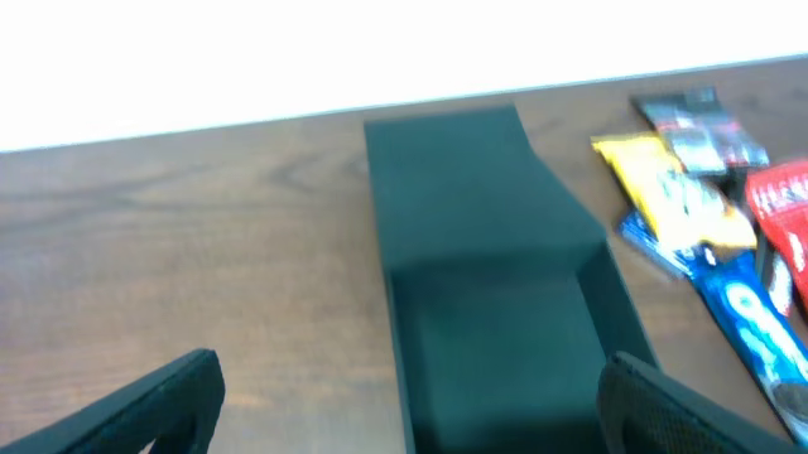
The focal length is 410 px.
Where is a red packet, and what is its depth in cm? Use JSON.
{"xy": [778, 183], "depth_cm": 43.0}
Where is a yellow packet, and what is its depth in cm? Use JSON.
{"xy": [691, 216], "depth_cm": 41.1}
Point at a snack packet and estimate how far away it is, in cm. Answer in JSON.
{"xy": [708, 139], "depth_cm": 49.9}
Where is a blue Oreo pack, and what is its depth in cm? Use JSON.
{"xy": [770, 348], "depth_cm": 35.1}
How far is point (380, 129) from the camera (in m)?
0.526
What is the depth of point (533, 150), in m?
0.507
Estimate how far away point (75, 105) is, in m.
0.504
